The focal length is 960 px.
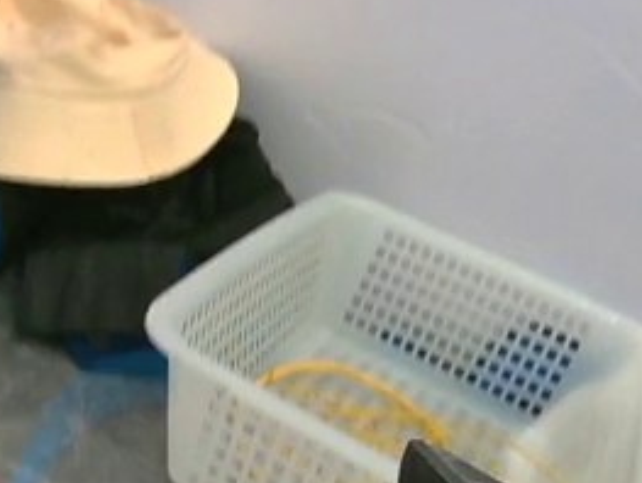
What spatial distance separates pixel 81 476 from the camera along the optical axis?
50.0 centimetres

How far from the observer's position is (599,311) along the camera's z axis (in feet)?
2.379

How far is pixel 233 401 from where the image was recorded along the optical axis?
1.487 feet

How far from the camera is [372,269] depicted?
0.758m

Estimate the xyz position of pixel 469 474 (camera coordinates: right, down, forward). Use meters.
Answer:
(0.019, 0.031, 0.130)

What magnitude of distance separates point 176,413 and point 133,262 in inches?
5.90

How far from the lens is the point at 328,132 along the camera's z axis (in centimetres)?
79.2

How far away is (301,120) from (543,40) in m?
0.192

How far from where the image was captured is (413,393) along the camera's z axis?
0.726 meters

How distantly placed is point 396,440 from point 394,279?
0.149m

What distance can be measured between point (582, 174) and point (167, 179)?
294 millimetres

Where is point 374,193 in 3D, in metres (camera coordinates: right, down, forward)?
(0.039, -0.036, 0.787)

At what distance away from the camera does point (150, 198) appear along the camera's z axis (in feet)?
2.230

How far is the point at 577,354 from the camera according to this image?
727mm

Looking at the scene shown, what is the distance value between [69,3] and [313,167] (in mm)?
233

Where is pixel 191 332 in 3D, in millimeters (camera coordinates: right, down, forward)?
(-71, 50, 517)

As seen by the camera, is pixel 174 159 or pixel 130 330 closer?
pixel 130 330

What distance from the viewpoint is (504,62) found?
2.393 feet

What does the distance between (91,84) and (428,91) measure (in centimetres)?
26.1
